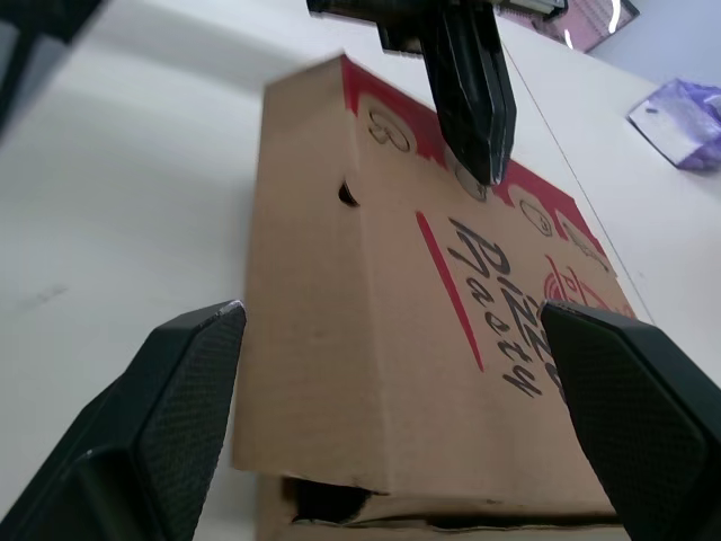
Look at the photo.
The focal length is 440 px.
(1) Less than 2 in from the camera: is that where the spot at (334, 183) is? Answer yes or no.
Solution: no
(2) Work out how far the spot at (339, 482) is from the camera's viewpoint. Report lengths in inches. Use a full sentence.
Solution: The spot at (339, 482) lies at roughly 3.6 in from the camera.
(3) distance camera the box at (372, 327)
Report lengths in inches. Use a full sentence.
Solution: From the lens, the box at (372, 327) is about 4.4 in away.
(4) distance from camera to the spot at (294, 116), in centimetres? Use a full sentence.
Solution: The distance between the lens and the spot at (294, 116) is 16.0 cm.
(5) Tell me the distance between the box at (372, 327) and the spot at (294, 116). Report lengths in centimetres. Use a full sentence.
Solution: The actual distance between the box at (372, 327) and the spot at (294, 116) is close to 9.0 cm.
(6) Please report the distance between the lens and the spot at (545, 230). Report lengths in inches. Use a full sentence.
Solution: Relative to the camera, the spot at (545, 230) sits at a depth of 8.8 in.
